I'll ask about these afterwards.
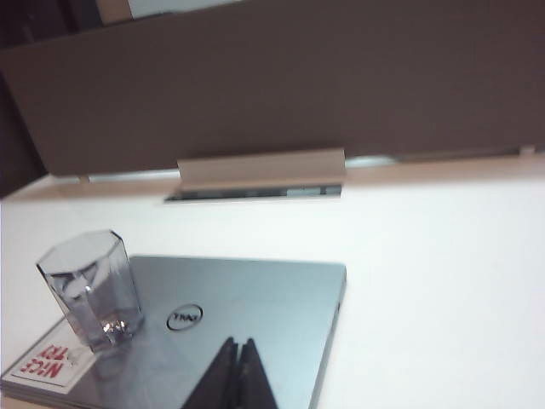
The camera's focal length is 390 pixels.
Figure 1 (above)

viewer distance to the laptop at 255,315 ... 16.3 inches
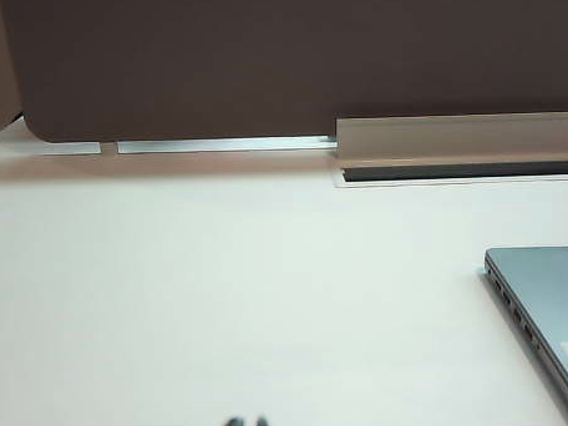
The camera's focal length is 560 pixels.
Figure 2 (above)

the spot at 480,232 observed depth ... 21.8 inches
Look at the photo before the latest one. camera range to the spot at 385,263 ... 19.2 inches
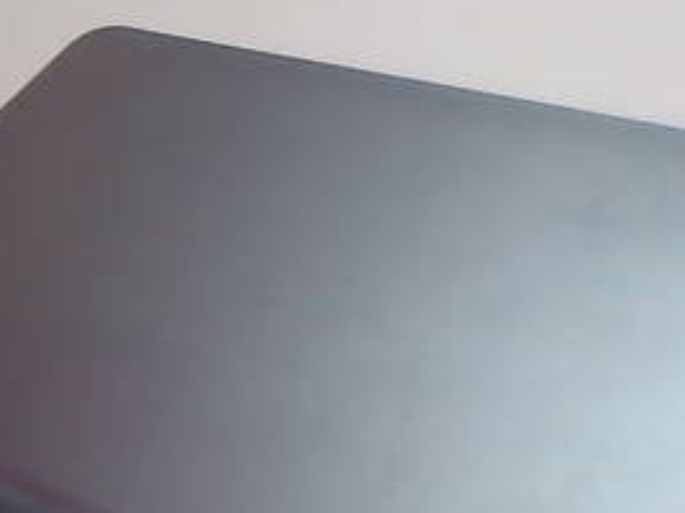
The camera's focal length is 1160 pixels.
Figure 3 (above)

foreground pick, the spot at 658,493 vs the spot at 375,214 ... the spot at 658,493
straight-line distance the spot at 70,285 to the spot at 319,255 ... 1.8 inches
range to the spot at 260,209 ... 8.8 inches
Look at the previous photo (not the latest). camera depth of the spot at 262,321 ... 16.9 inches
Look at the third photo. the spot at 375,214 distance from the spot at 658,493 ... 3.0 inches
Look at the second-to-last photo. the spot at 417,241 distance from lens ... 21.3 inches
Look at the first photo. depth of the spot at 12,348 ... 18.2 inches
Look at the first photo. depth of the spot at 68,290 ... 14.0 inches
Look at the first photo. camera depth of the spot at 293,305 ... 16.4 inches
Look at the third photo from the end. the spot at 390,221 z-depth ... 22.8 inches
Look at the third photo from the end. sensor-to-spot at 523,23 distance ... 23.2 inches
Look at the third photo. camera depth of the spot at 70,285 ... 8.7 inches
